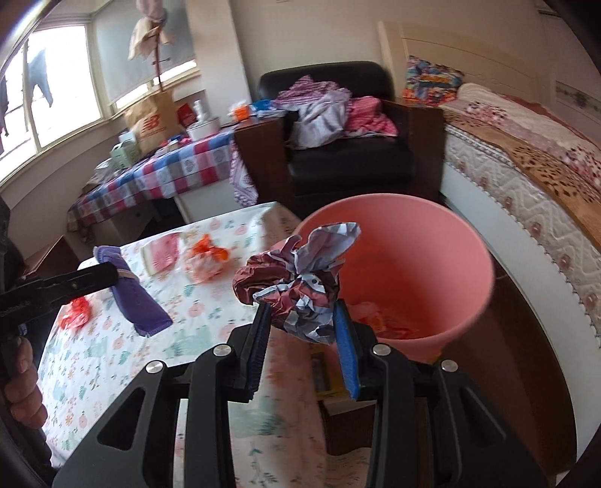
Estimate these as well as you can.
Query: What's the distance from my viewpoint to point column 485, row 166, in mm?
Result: 627 millimeters
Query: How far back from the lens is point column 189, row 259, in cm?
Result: 27.3 centimeters
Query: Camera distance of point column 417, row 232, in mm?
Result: 302 millimeters
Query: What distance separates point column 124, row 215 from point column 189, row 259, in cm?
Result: 135.4 centimeters
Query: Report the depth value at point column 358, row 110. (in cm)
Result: 94.2 centimeters
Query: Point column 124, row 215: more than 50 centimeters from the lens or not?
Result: Yes
